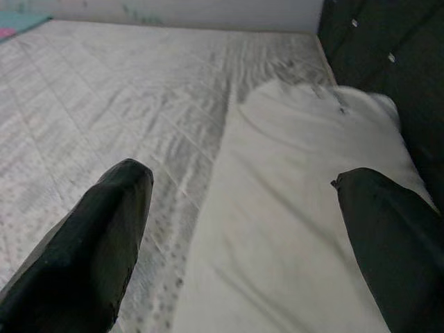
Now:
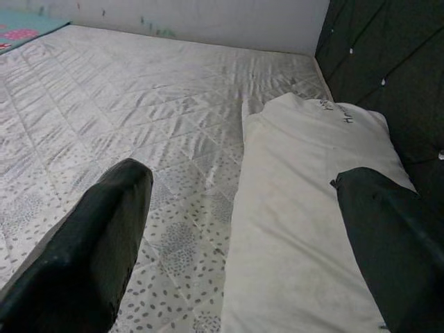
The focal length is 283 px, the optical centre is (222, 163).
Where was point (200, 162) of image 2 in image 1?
[172, 168]
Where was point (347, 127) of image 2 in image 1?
[341, 119]
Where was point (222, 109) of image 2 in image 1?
[205, 103]
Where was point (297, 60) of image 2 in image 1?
[297, 39]
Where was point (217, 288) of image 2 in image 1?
out of view
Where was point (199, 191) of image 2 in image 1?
[167, 204]
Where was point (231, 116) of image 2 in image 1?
[215, 109]
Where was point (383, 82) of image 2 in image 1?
[390, 58]
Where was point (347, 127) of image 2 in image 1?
[341, 120]
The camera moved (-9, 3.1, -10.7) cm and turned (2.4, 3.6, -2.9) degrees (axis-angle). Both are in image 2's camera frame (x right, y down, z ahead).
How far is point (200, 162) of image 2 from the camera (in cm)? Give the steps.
In image 1: (172, 168)
Lens distortion: small
With the camera's turn undone = (172, 168) rotated by (-2.4, -3.6, 2.9) degrees = (153, 177)
Shift in x = 153 - 200 = -47 px
Pixels from centre = 153 - 222 = -69 px
Depth = (focal length · move right - pixels from centre · move ahead) / shift = (283 · (-9) - (-69) · (-10.7)) / (-47) = (-2547 - 738.3) / (-47) = -3285.3 / (-47) = 69.9 cm
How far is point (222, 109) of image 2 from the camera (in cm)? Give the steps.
In image 1: (205, 103)
Lens distortion: small
With the camera's turn undone = (205, 103) rotated by (-2.4, -3.6, 2.9) degrees = (190, 114)
Shift in x = 190 - 222 = -32 px
Pixels from centre = 190 - 222 = -32 px
Depth = (focal length · move right - pixels from centre · move ahead) / shift = (283 · (-9) - (-32) · (-10.7)) / (-32) = (-2547 - 342.4) / (-32) = -2889.4 / (-32) = 90.3 cm
